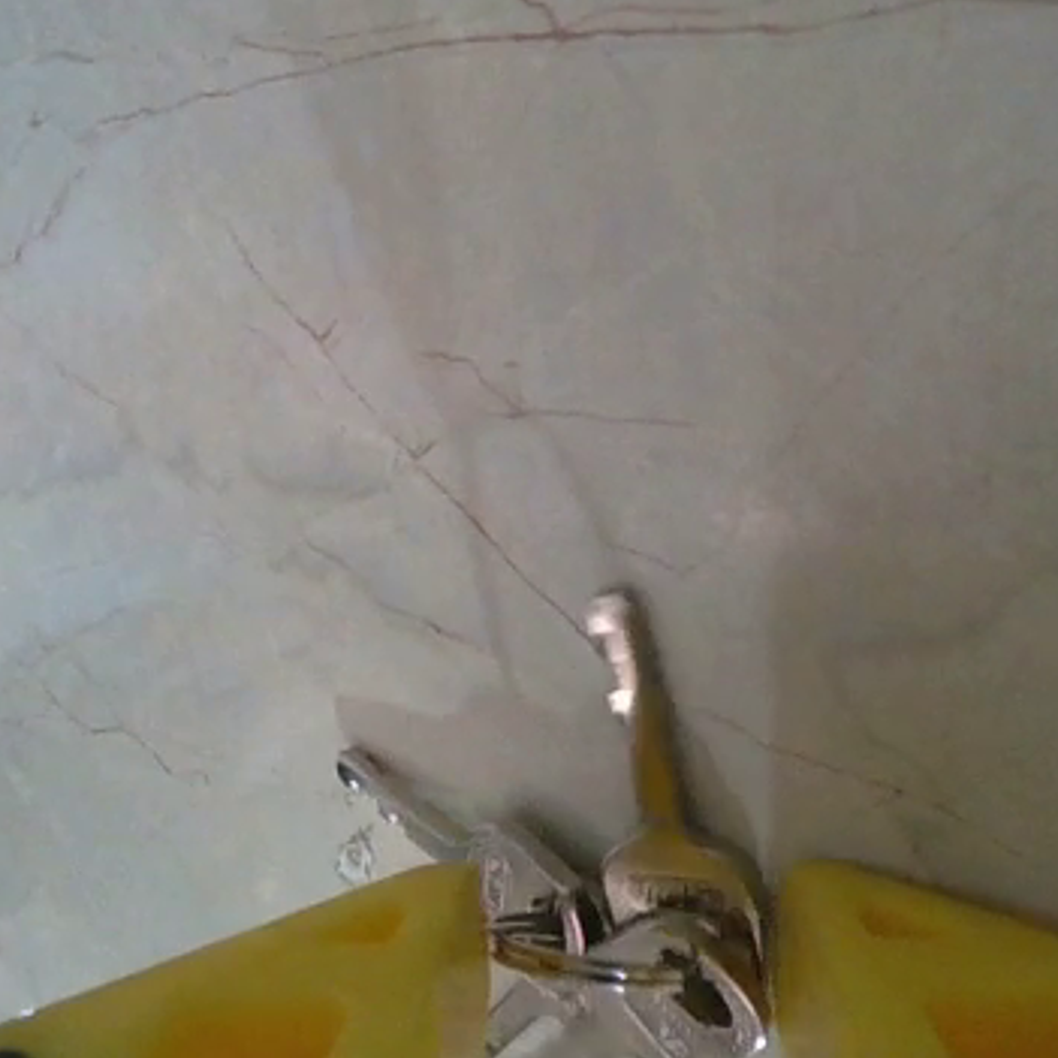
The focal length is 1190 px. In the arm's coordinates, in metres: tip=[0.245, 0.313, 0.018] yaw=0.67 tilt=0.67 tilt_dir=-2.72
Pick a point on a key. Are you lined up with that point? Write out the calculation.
Key: pixel (679, 887)
Spot straight below the gripper: (647, 908)
Gap right in the image ≈ 0.002 m
Gap up in the image ≈ 0.002 m
Image right, in the arm's axes = (cos(yaw), sin(yaw)) = (cos(0.67), sin(0.67)) = (0.784, 0.621)
Image up, in the arm's axes = (-sin(yaw), cos(yaw)) = (-0.621, 0.784)
Move = gap right × image right + gap up × image up = 0.002 × (0.784, 0.621) + 0.002 × (-0.621, 0.784) = (0.000, 0.003) m
Goal = tip + move = (0.245, 0.313) + (0.000, 0.003) = (0.245, 0.316) m
Distance to move = √(0.000² + 0.003²) = 0.003 m
Lined up (within 0.02 m)? 0.003 < 0.02, so yes
